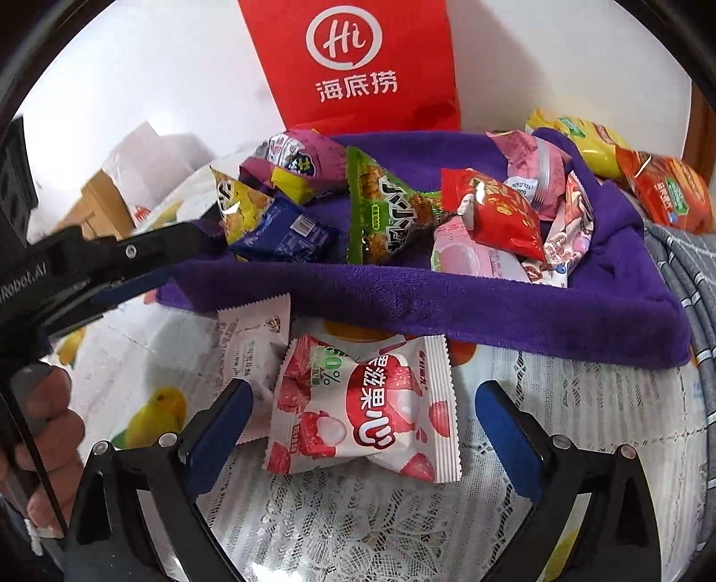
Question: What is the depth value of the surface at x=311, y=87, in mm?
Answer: 248mm

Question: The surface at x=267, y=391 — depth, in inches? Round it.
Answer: 4in

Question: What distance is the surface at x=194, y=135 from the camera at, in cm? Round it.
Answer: 44cm

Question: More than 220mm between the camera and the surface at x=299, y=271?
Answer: nope

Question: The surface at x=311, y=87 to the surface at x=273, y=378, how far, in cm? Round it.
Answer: 32cm

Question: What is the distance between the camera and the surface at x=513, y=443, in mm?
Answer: 71mm

